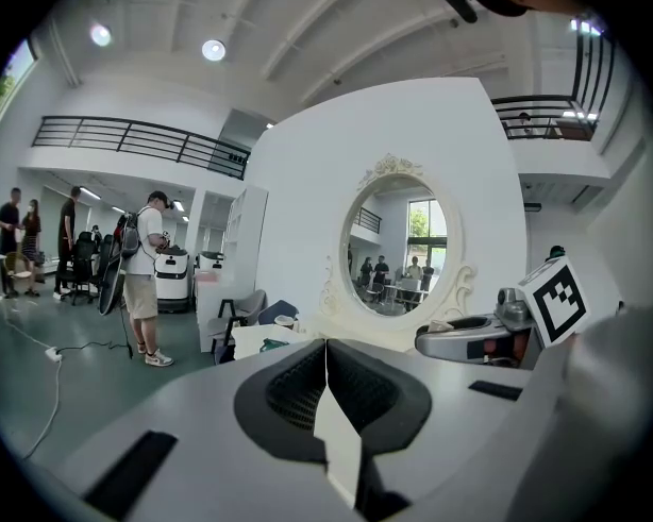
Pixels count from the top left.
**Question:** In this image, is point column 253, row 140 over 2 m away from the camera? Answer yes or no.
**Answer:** Yes

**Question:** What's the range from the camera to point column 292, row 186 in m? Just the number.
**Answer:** 1.28

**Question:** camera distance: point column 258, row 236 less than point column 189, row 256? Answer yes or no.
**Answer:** Yes

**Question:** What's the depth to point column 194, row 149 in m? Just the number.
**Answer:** 2.46

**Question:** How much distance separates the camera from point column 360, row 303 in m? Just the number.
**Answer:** 0.67

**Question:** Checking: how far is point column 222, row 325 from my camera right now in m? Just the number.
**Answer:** 1.22

